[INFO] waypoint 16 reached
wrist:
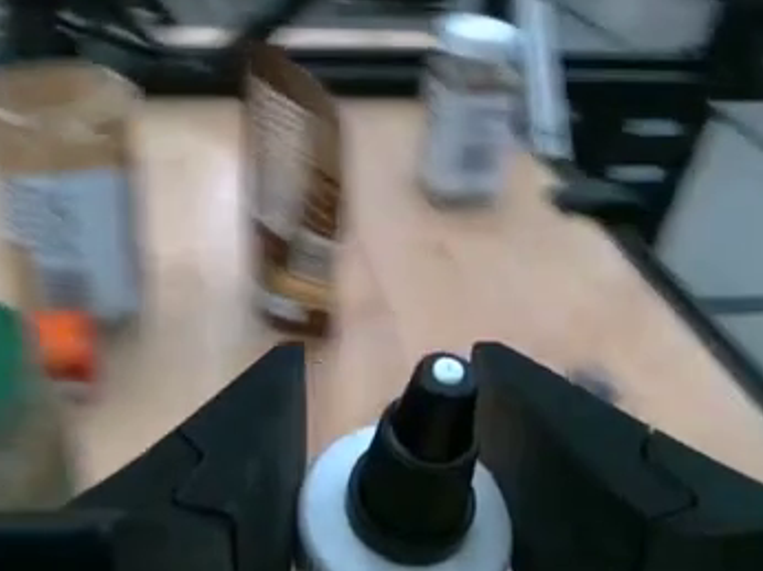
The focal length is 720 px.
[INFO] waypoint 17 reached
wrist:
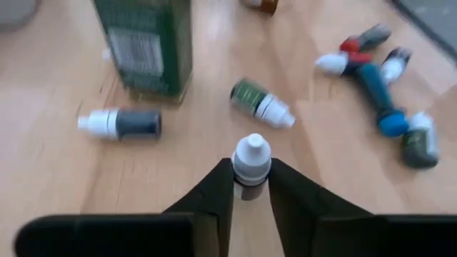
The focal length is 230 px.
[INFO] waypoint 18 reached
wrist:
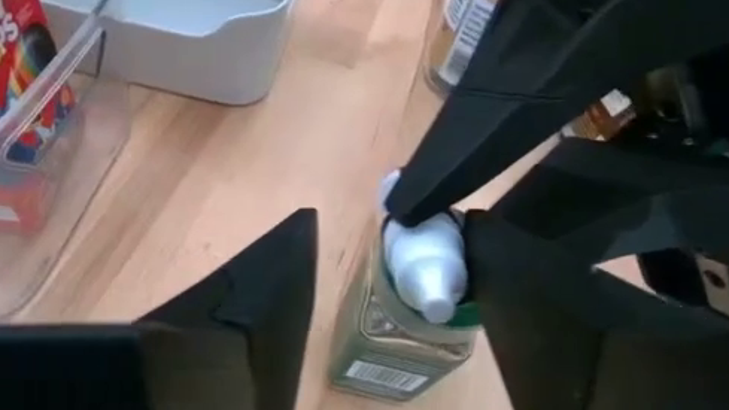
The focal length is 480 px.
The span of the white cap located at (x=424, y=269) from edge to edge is 1.5 cm.
